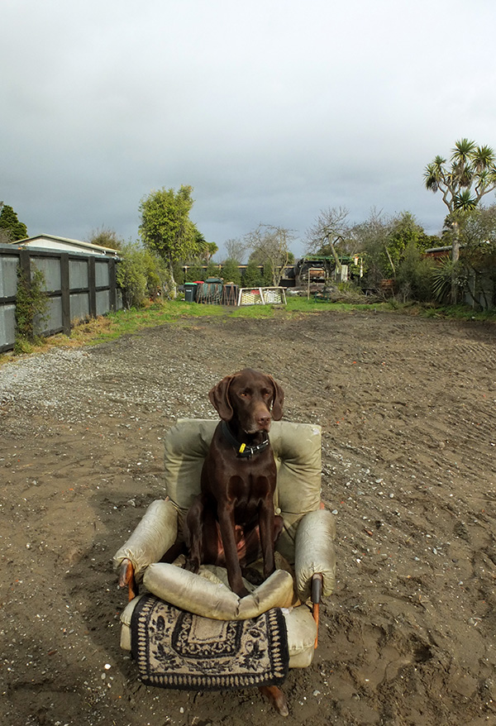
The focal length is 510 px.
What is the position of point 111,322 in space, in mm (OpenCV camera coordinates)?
(-4091, -1199, 15211)

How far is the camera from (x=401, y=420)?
21.0 ft

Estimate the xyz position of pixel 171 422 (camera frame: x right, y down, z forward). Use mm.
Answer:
(-930, 729, 6188)

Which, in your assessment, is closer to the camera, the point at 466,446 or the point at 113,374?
the point at 466,446

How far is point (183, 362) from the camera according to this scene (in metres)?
9.70

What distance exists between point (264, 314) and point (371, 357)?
34.3 ft

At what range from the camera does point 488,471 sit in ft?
16.2

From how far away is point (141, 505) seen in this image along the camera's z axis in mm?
4000

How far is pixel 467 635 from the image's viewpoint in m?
2.70

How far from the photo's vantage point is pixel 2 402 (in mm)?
6527

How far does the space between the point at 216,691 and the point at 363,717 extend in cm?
63

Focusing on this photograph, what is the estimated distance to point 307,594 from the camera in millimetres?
2283

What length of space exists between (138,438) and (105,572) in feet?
8.21

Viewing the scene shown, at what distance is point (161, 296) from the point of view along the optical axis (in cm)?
2300

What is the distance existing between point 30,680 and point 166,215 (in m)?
25.7

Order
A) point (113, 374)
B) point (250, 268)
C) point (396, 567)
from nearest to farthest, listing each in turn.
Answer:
point (396, 567), point (113, 374), point (250, 268)

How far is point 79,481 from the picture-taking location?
436 cm

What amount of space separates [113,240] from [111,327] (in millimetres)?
28286

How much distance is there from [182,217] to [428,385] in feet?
69.6

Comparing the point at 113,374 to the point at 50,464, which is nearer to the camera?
the point at 50,464

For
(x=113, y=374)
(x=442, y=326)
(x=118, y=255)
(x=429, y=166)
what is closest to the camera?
(x=113, y=374)

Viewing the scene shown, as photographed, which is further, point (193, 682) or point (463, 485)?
point (463, 485)

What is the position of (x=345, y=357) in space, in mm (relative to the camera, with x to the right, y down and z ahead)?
(1966, -109, 10297)
